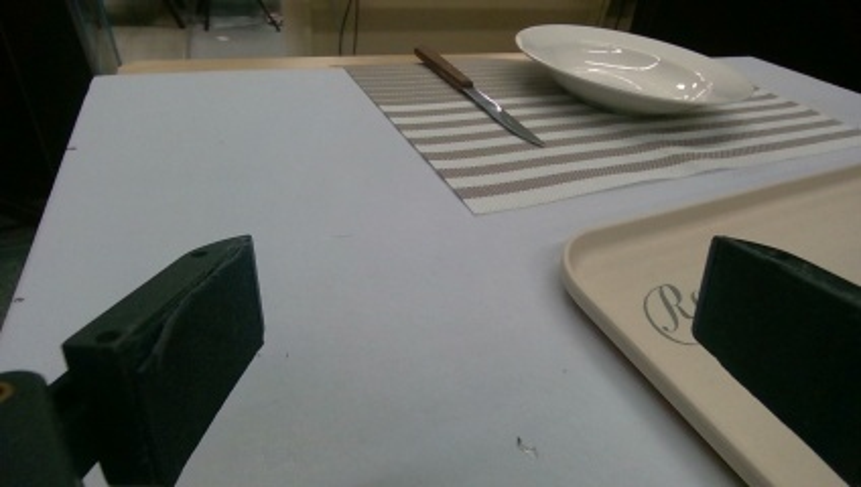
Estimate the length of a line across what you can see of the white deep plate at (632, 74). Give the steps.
Real size ≈ 18.7 cm
Edge pixels: (518, 46), (738, 101)
Size in pixels = sqrt((738 - 518)^2 + (101 - 46)^2) = 227 px
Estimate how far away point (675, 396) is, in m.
0.151
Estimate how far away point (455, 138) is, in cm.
31.1
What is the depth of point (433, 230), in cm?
22.6
